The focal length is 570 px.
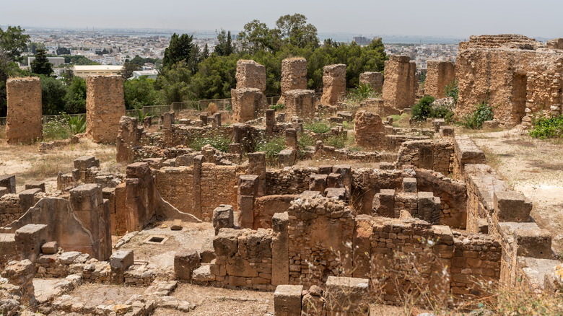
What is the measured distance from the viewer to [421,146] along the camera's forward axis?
46.7 feet

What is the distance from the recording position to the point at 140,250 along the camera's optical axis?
1145 cm

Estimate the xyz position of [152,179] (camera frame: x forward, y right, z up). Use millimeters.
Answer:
(13648, -3111, -514)

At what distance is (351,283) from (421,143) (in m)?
8.38

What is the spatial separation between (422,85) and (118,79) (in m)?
24.0

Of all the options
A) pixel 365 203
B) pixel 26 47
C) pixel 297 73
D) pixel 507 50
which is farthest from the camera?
pixel 26 47

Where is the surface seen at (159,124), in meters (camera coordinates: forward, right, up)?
(24.06, -5.21, 1.43)

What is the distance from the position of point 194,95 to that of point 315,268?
2864 cm

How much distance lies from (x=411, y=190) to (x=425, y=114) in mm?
13016

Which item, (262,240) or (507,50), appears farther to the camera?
(507,50)

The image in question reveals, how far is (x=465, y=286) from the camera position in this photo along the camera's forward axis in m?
8.19

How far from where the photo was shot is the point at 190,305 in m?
8.28

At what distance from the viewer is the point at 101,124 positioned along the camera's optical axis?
23656mm

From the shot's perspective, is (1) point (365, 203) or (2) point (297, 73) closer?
(1) point (365, 203)

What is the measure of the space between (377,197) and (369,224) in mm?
1812

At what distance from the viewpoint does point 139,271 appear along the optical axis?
9344mm

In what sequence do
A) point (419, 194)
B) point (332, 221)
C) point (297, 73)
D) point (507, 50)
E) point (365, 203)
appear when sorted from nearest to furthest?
point (332, 221) → point (419, 194) → point (365, 203) → point (507, 50) → point (297, 73)

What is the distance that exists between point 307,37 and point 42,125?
86.8 feet

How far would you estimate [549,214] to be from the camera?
941cm

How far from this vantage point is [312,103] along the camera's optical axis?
2388 cm

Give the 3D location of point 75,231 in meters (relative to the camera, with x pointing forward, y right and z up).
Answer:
(10.34, -3.77, -1.35)

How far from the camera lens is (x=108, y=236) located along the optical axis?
425 inches

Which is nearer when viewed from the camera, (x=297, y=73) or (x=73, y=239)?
(x=73, y=239)
